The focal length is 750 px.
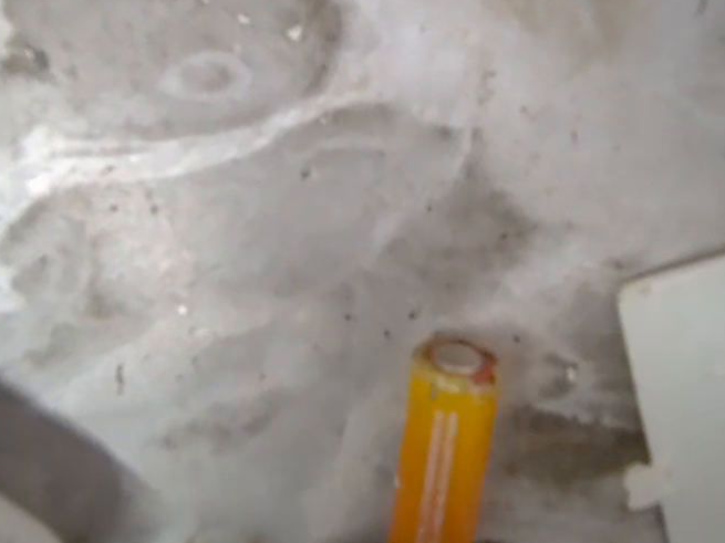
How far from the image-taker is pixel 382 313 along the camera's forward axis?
0.291 feet

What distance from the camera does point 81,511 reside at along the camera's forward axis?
100mm

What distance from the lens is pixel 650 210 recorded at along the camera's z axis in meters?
0.083

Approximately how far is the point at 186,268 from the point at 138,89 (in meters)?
0.020

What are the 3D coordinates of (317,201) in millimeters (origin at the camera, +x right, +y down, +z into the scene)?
(-5, -8, 84)

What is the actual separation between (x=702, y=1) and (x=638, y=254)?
0.027 meters

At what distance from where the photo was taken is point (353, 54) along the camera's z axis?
0.257 feet

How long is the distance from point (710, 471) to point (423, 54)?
59mm

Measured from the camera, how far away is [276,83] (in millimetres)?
80

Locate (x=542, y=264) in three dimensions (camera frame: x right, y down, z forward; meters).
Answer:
(0.021, -0.001, 0.086)

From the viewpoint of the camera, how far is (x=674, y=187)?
0.082m

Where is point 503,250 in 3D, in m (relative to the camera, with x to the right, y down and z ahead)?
(0.016, -0.003, 0.085)

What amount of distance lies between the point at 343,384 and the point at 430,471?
0.014 m

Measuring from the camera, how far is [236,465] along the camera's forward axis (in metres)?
0.097

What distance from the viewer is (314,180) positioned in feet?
0.274

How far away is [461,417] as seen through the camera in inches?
3.36

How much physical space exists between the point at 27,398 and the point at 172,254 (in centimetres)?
2.6

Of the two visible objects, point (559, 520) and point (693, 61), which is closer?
point (693, 61)
